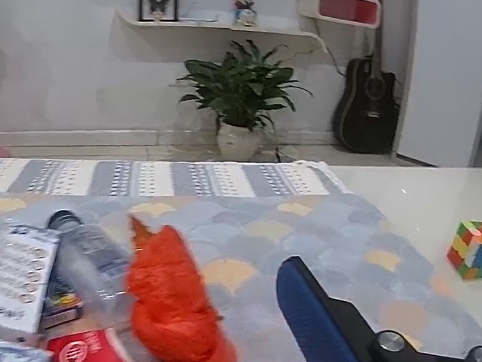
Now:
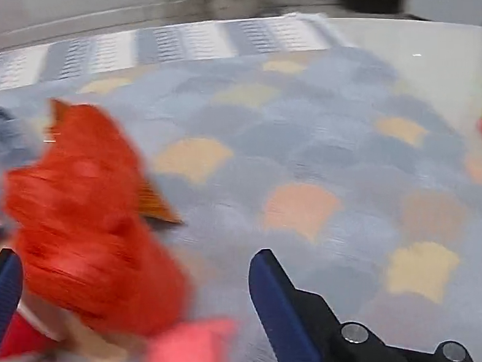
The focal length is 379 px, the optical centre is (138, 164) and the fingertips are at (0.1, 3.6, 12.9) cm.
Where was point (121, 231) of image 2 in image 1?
[204, 313]
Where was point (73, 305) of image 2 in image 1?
[176, 357]
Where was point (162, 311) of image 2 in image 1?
out of view
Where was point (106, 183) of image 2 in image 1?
[195, 281]
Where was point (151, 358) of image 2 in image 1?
out of view
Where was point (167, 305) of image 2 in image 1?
out of view
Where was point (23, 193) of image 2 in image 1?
[149, 279]
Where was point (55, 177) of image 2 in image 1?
[170, 272]
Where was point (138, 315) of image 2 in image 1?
out of view
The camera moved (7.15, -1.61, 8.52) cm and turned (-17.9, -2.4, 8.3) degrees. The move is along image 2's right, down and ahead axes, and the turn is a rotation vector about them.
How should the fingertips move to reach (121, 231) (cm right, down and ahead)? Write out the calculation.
Same point in image 1: (204, 313)
Lens distortion: too large to triangulate
Estimated depth ~ 17.0 cm
Right of the camera = (x - centre x) * depth / focal length = (121 - 138) * 17.0 / 379 = -0.8 cm
Down from the camera = (y - centre y) * depth / focal length = (231 - 164) * 17.0 / 379 = 3.0 cm
Offset = (right, down, depth) - fingertips = (-0.8, 3.0, 17.0) - (0.1, 3.6, 12.9) = (-0.9, -0.6, 4.1) cm
Between the fingers? no
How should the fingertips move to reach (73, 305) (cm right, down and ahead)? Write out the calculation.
Same point in image 1: (176, 357)
Lens distortion: too large to triangulate
Estimated depth ~ 14.7 cm
Right of the camera ~ -2.7 cm
Down from the camera ~ 5.8 cm
Offset = (right, down, depth) - fingertips = (-2.7, 5.8, 14.7) - (0.1, 3.6, 12.9) = (-2.8, 2.2, 1.8) cm
Between the fingers? no
